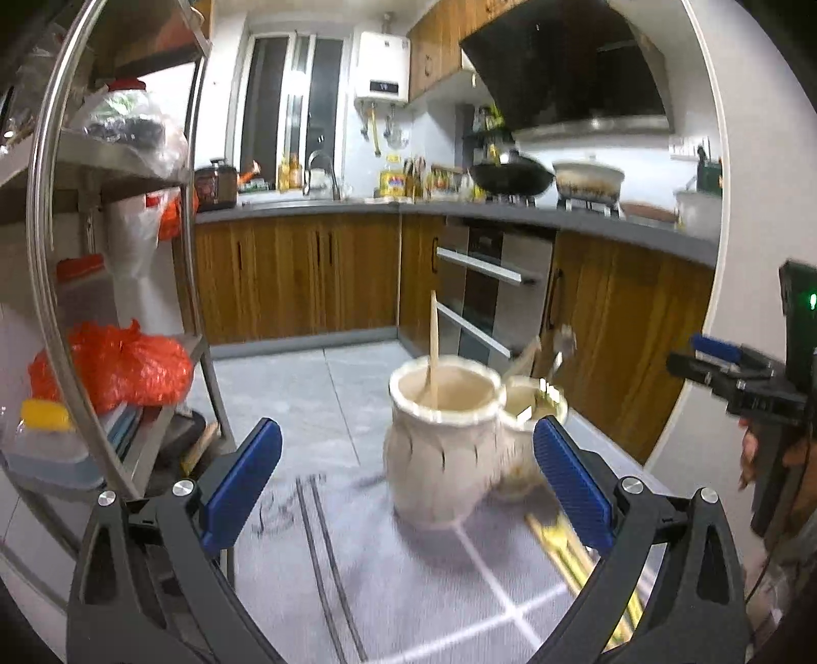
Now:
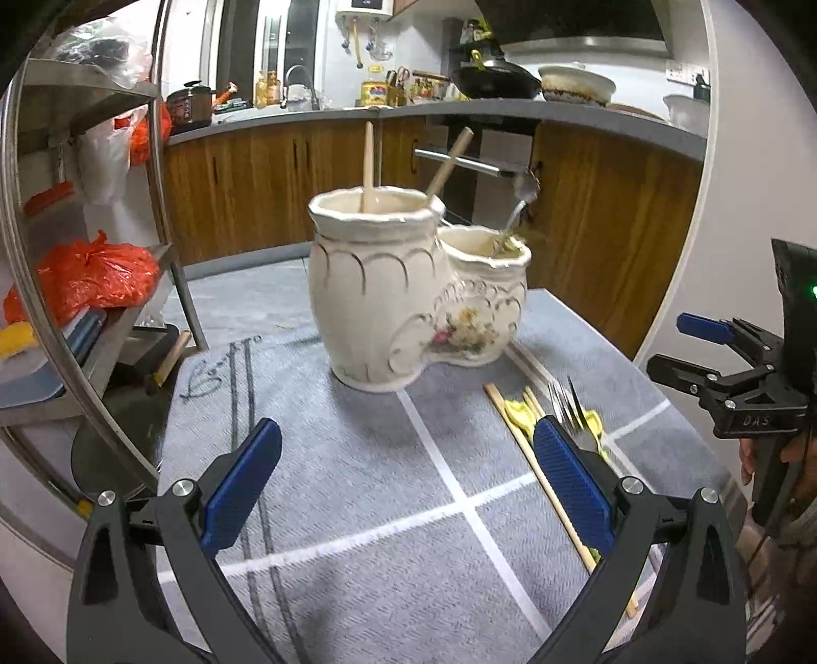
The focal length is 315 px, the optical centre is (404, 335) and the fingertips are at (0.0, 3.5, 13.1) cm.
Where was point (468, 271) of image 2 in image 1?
[519, 436]
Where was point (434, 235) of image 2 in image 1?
[497, 419]
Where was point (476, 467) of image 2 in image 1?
[522, 583]
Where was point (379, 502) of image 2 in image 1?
[448, 617]
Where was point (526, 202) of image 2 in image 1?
[563, 353]
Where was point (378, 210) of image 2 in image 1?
[450, 399]
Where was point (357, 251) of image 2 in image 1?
[439, 443]
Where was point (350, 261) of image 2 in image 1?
[433, 449]
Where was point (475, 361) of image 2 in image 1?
[517, 495]
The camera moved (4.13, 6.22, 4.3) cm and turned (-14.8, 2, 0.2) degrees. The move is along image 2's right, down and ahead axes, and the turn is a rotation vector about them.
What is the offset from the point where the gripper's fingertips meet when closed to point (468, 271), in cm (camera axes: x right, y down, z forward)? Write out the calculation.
Same point in image 1: (519, 436)
Lens distortion: too large to triangulate
Depth ≈ 20.9 cm
Right of the camera ≈ 4.4 cm
Down from the camera ≈ -4.4 cm
From the fingertips = (right, down, depth) − fingertips = (4.4, -4.4, 20.9) − (0.0, 3.5, 13.1) = (4.4, -7.9, 7.8) cm
Is that point where the fingertips would close? no
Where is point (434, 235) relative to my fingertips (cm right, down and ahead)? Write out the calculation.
Same point in image 1: (497, 419)
Lens distortion: too large to triangulate
Depth ≈ 18.2 cm
Right of the camera ≈ 1.8 cm
Down from the camera ≈ -6.0 cm
From the fingertips = (right, down, depth) − fingertips = (1.8, -6.0, 18.2) − (0.0, 3.5, 13.1) = (1.8, -9.5, 5.1) cm
Is that point where the fingertips would close? no
